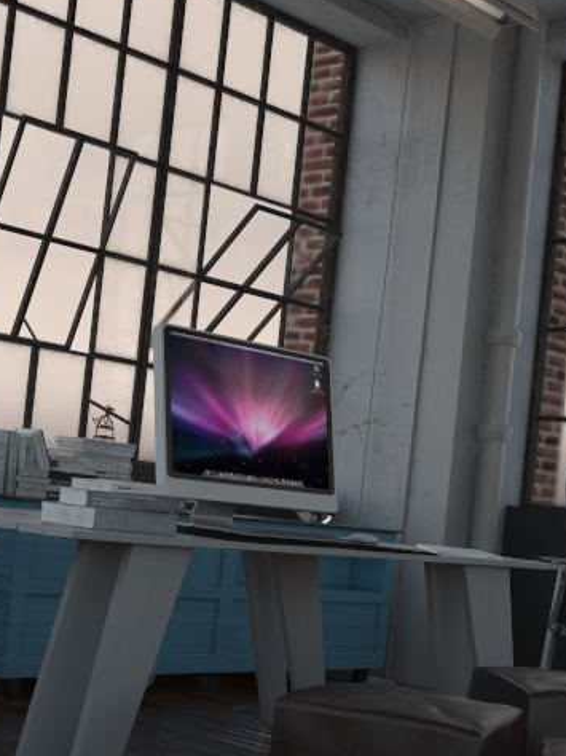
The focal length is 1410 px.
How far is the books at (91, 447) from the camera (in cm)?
576.8
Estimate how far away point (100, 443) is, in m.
5.75
